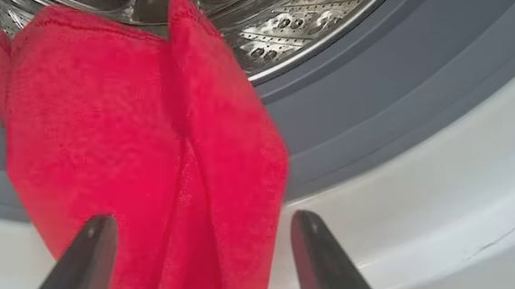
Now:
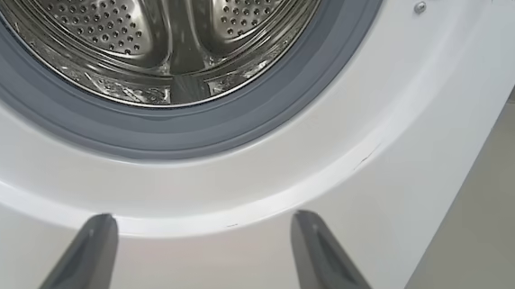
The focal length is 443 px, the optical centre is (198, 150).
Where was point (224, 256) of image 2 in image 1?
out of view
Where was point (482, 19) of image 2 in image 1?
out of view
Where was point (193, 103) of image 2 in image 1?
hidden
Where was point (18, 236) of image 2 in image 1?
out of view
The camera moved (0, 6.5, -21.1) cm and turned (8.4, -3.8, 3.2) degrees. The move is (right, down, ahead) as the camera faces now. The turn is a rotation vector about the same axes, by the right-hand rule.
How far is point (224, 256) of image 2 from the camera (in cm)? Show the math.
Match in image 1: out of view, so can't triangulate
Estimated depth ≈ 46.2 cm
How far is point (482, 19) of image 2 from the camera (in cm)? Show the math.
Match in image 1: out of view, so can't triangulate
Estimated depth ≈ 33.2 cm
